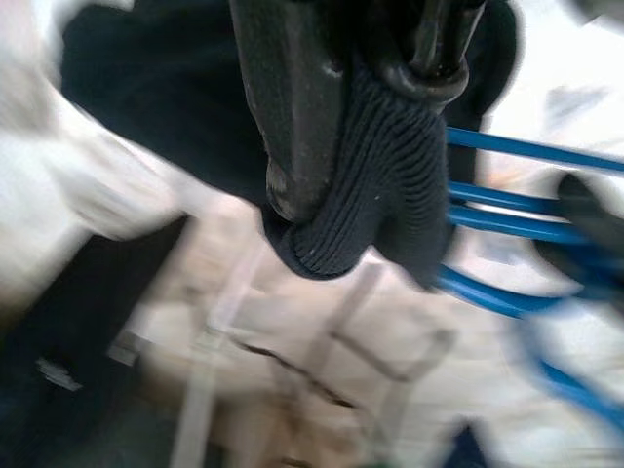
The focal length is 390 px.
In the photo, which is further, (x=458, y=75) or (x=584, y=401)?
(x=584, y=401)

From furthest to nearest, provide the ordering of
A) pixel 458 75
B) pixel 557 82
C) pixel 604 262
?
pixel 557 82, pixel 604 262, pixel 458 75

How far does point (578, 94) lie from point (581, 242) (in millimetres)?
839

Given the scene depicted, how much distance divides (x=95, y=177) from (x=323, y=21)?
102.3cm

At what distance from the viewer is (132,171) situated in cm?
92.6

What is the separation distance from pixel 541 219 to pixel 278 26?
0.125m

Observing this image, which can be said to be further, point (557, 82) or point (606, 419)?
point (557, 82)

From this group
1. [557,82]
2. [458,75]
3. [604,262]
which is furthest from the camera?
[557,82]

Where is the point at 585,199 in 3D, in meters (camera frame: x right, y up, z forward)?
(0.098, 0.014, 0.140)

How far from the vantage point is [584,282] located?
0.450 feet

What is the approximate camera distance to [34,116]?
2.761 ft

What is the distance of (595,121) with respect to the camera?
0.824 meters

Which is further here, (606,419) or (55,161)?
(55,161)

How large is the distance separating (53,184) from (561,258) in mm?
1096

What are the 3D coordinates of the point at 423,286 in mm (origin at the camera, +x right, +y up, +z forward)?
(38, -16, 137)

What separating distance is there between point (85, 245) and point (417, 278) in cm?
83.3

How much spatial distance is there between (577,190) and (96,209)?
107.7 cm

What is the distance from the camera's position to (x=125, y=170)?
3.031 feet

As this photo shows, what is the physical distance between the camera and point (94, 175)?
3.051 ft

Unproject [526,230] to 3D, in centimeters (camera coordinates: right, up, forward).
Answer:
(7.6, 0.3, 14.0)

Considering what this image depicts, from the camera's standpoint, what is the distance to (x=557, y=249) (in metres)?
0.142

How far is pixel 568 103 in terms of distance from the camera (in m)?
0.801

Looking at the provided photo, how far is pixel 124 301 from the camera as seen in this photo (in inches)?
29.23
